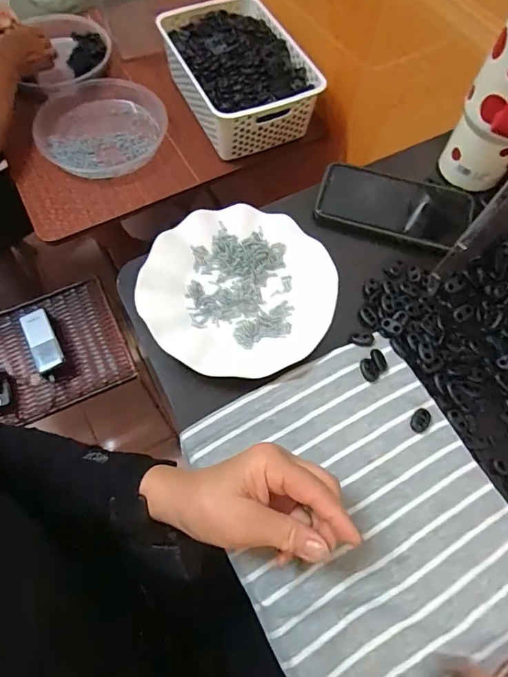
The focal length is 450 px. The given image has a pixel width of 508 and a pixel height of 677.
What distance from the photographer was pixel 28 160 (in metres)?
0.755

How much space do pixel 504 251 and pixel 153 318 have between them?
0.337 meters

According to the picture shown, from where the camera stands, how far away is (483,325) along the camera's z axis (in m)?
0.431

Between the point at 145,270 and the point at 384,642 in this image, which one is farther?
the point at 145,270

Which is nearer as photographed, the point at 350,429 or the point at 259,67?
the point at 350,429

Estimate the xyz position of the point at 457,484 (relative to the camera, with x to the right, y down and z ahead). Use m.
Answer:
(0.167, 0.119, 0.388)

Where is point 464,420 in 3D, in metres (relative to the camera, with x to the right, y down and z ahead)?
(0.183, 0.070, 0.408)

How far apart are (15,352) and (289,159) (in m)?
0.679

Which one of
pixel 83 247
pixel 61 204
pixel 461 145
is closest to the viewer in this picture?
pixel 461 145

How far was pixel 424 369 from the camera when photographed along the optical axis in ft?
1.373

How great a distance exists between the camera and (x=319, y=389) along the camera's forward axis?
412mm

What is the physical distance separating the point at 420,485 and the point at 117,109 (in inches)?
33.37

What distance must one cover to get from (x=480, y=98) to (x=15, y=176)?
0.720 m

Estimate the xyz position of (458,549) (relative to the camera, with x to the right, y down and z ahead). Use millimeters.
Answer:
(158, 162, 369)

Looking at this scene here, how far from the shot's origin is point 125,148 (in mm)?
802

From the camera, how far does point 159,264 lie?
440mm

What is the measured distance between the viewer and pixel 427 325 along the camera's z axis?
43.8 cm

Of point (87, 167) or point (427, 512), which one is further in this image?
point (87, 167)

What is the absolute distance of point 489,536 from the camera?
0.373 m

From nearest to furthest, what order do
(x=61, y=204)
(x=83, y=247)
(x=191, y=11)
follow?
(x=61, y=204) → (x=191, y=11) → (x=83, y=247)

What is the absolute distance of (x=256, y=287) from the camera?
45.0cm

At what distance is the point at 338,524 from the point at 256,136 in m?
0.664

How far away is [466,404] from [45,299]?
2.651 feet
